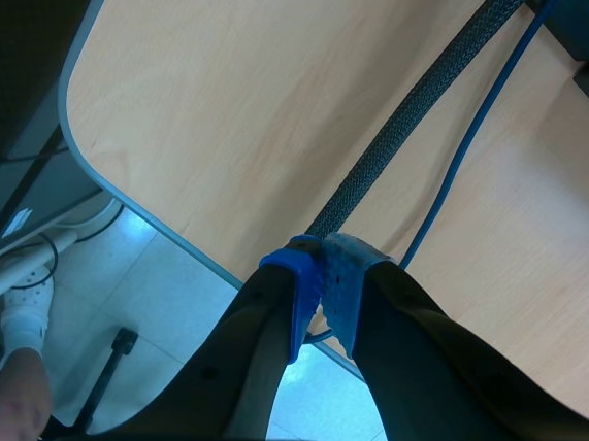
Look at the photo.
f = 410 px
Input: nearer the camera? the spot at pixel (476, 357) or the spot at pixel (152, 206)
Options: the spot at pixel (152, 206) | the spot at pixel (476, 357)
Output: the spot at pixel (476, 357)
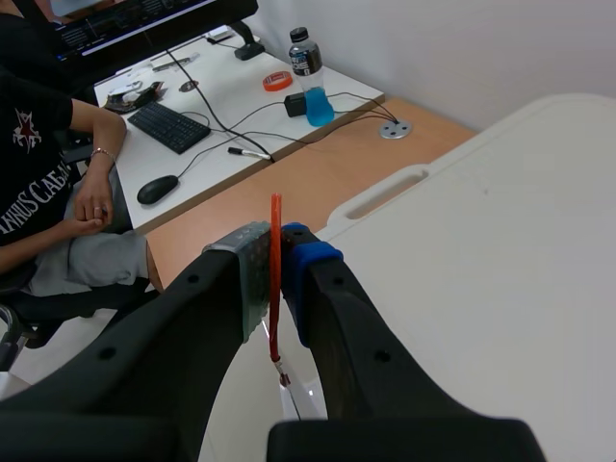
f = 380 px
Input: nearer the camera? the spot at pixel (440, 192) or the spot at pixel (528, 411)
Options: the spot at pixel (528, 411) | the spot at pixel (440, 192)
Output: the spot at pixel (528, 411)
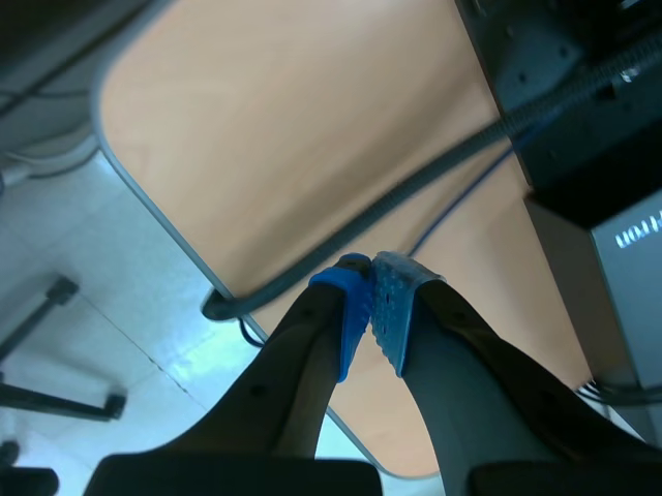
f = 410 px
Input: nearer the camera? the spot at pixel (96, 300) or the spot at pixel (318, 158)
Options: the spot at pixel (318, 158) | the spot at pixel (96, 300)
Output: the spot at pixel (318, 158)
